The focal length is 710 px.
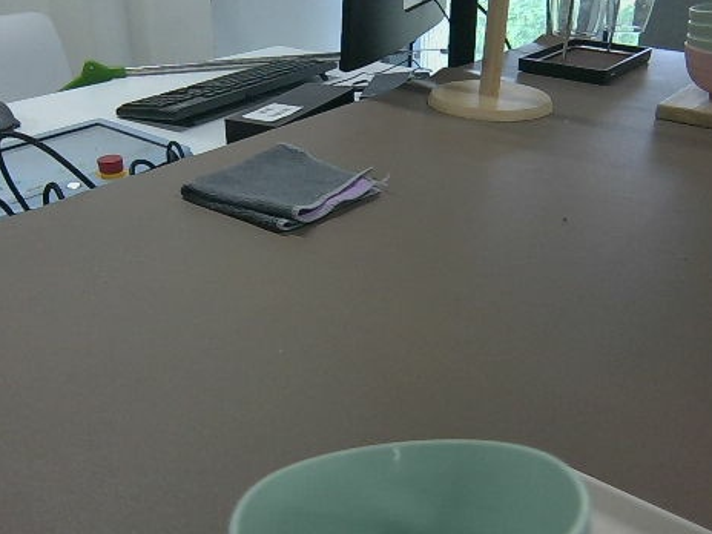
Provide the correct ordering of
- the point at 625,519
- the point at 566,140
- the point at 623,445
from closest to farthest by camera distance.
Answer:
the point at 625,519
the point at 623,445
the point at 566,140

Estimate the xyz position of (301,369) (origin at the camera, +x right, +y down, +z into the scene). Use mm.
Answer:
(-29, 54, 382)

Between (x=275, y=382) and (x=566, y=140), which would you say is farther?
(x=566, y=140)

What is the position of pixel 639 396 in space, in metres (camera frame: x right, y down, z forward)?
(0.144, 0.066, 0.362)

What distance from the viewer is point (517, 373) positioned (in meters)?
0.379

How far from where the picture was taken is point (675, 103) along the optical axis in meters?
0.805

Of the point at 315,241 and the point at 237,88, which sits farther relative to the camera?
the point at 237,88

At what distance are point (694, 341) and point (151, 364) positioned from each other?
0.303 m

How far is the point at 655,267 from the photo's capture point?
0.486 metres

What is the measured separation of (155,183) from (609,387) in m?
0.417

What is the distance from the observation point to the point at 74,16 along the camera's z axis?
239.9 cm

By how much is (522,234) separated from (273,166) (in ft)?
0.737

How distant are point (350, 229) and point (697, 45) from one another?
0.521m

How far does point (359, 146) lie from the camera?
713mm

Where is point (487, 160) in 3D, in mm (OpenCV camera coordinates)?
(126, -102, 679)

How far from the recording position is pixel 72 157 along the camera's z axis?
2.896ft

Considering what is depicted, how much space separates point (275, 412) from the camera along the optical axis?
351mm

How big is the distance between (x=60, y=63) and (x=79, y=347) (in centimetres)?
175.1

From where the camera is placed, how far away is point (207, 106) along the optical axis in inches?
44.39

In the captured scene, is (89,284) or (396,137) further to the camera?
(396,137)

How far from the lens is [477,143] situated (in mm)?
721

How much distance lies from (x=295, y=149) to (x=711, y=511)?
1.511 ft

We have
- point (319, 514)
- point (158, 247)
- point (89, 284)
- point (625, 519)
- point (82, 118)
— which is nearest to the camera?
point (319, 514)
